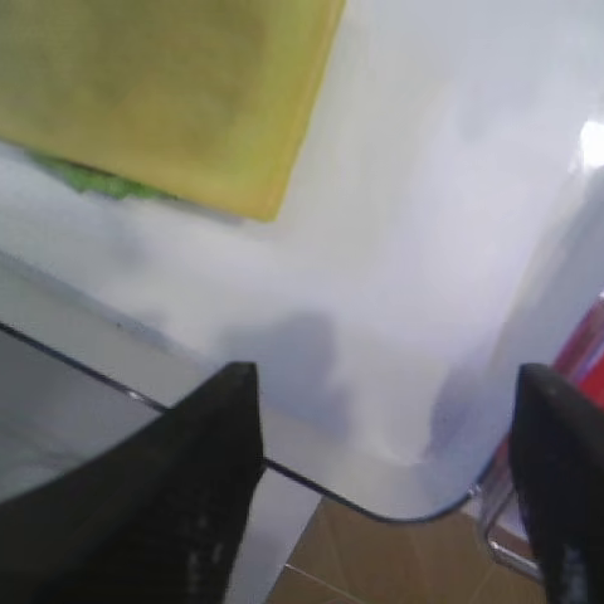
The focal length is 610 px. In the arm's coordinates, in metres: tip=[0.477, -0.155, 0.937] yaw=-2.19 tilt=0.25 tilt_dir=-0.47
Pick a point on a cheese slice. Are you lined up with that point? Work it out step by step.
Cheese slice: at (183, 97)
Where the gripper would land: (397, 316)
Error right in the image ~ -0.059 m
Error up in the image ~ 0.069 m
Image right, in the arm's axes = (cos(yaw), sin(yaw)) = (cos(-2.19), sin(-2.19)) = (-0.580, -0.814)
Image up, in the arm's axes = (-sin(yaw), cos(yaw)) = (0.814, -0.580)
Move = error right * image right + error up * image up = -0.059 * (-0.580, -0.814) + 0.069 * (0.814, -0.580) = (0.090, 0.008) m
Goal = tip + move = (0.477, -0.155) + (0.090, 0.008) = (0.567, -0.147) m
Distance to move = sqrt(0.090**2 + 0.008**2) = 0.090 m
Lined up (within 0.02 m)? 0.090 >= 0.02, so no
